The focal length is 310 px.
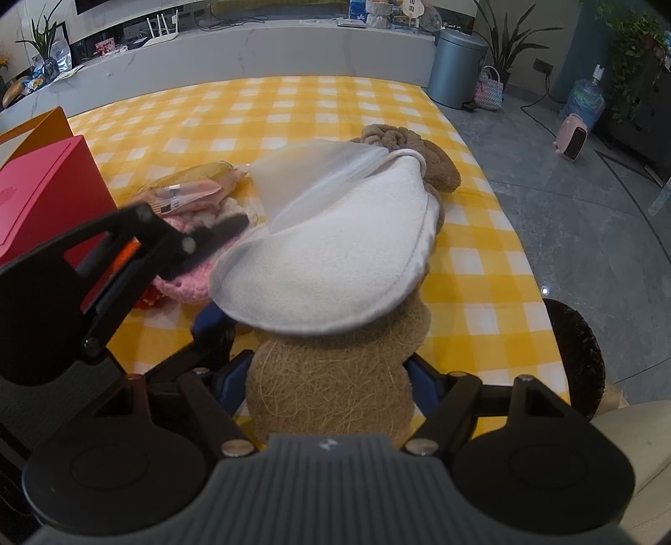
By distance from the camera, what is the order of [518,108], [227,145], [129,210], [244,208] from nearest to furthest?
[129,210]
[244,208]
[227,145]
[518,108]

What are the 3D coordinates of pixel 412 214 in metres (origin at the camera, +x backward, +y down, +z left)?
(-0.136, -0.031, -0.037)

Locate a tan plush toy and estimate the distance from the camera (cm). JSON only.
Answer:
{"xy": [442, 167], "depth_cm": 24.4}

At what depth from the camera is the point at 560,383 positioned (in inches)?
7.46

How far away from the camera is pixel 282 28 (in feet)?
3.774

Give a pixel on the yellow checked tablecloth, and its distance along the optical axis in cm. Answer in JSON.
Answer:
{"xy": [294, 109], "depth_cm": 37.6}

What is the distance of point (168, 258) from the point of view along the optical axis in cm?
12.5

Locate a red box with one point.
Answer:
[50, 197]

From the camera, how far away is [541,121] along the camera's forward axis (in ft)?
4.686

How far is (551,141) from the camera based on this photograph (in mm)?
1295

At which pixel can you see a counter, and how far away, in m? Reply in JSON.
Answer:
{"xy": [252, 46], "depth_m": 1.215}

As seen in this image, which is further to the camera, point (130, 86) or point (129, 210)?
point (130, 86)

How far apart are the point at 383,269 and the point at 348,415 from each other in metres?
0.059

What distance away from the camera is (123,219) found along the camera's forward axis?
0.357ft

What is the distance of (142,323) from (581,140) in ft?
5.975

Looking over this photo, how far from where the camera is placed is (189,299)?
191 mm

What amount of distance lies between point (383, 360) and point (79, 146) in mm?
245

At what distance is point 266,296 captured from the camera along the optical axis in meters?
0.128

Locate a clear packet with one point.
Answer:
(197, 189)

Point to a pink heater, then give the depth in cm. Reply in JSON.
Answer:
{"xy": [573, 136], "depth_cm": 108.0}

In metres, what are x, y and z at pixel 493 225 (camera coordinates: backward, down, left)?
(-0.275, -0.056, -0.162)

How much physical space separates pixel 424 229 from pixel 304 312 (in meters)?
0.064

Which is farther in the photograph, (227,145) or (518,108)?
(518,108)
